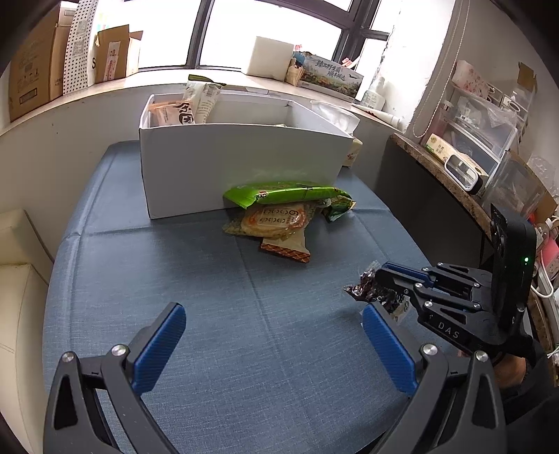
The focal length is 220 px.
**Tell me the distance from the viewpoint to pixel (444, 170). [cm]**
47.9

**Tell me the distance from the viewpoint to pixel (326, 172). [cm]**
31.3

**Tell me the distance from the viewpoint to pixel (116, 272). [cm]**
17.9

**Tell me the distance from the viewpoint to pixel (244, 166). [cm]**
24.4

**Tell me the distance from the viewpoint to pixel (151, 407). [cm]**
11.1

